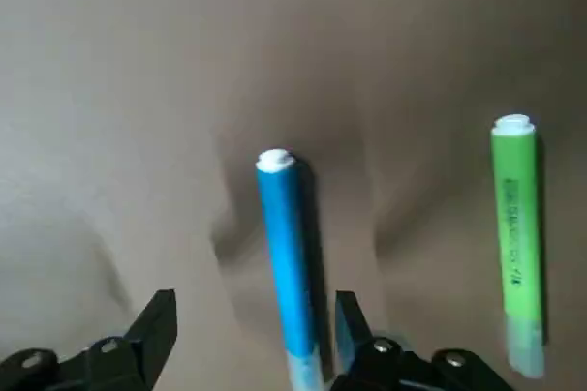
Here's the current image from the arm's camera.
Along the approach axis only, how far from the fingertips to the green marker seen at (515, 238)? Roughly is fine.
It's 1 cm.

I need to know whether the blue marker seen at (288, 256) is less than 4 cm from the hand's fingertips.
Yep.

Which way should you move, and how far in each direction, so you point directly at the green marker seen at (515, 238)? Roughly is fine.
Approximately 11 cm to the right and 2 cm up.

